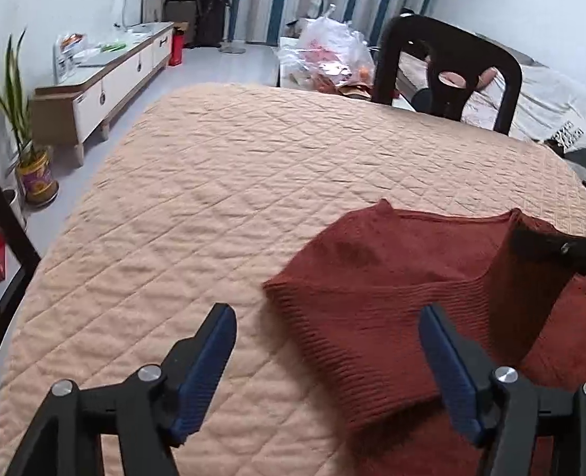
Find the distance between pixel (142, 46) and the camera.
1744 millimetres
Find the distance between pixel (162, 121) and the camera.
357 millimetres
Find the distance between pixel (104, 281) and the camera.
195 millimetres
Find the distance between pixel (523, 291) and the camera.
176 millimetres
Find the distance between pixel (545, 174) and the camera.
469 millimetres
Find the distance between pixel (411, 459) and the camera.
136 millimetres
